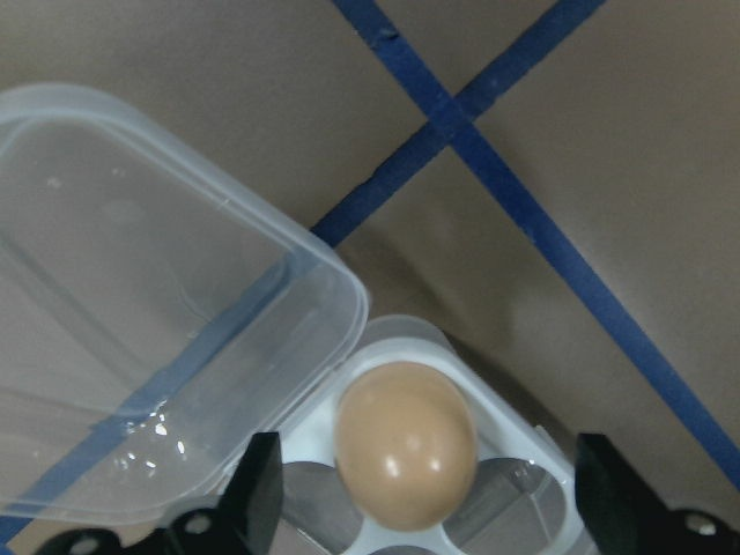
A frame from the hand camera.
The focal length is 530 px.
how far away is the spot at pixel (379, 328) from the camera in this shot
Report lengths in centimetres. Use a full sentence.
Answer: Seen from the camera, the spot at pixel (379, 328) lies at a depth of 18.4 centimeters.
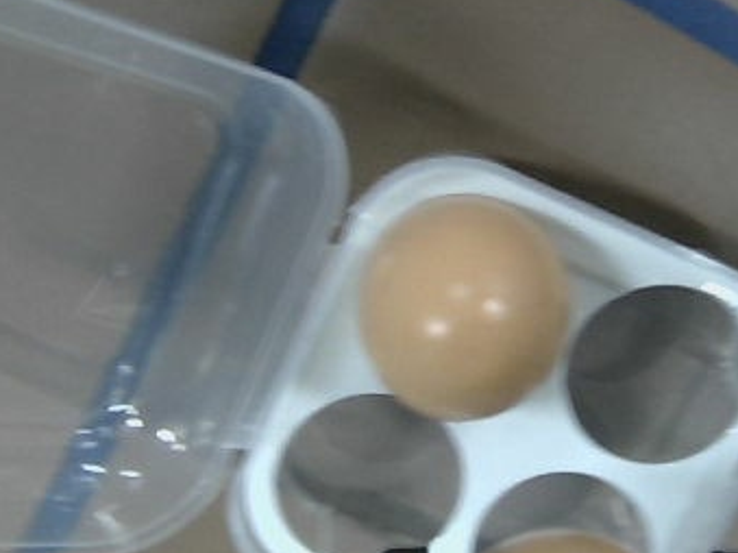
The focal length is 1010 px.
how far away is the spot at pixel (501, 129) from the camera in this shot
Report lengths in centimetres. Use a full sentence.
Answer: Seen from the camera, the spot at pixel (501, 129) lies at a depth of 24.5 centimeters.
